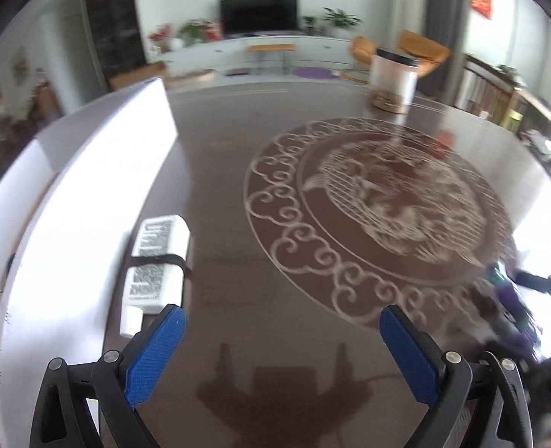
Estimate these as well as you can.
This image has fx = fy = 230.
[request] Please tell me the depth of the long white box at (97, 167) as seen from the camera.
a. 4 centimeters
b. 8 centimeters
c. 28 centimeters
d. 15 centimeters
[reply] d.
[request] the depth at the white power strip at (158, 258)?
a. 30 centimeters
b. 17 centimeters
[reply] b.
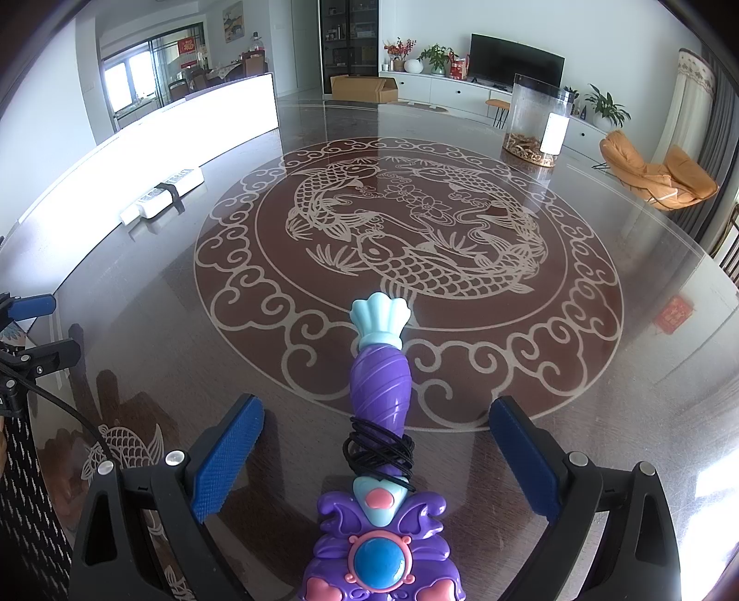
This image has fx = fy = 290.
[request] Please tell me the depth of the point at (424, 321) as seen from the camera.
a. 29 centimeters
b. 7 centimeters
c. 15 centimeters
[reply] c.
[request] the depth at the dark table at (139, 324)?
a. 14 centimeters
b. 7 centimeters
[reply] a.
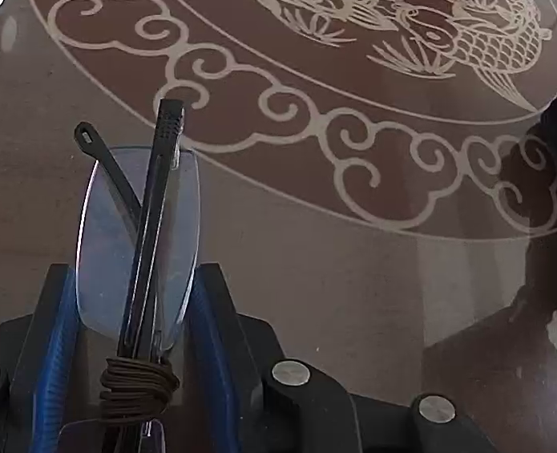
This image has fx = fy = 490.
[request] Please tell me the depth of the point at (477, 230) as seen from the camera.
a. 2 centimeters
b. 9 centimeters
c. 17 centimeters
d. 5 centimeters
[reply] c.
[request] the depth at the point at (526, 262)?
a. 33 centimeters
b. 17 centimeters
[reply] b.
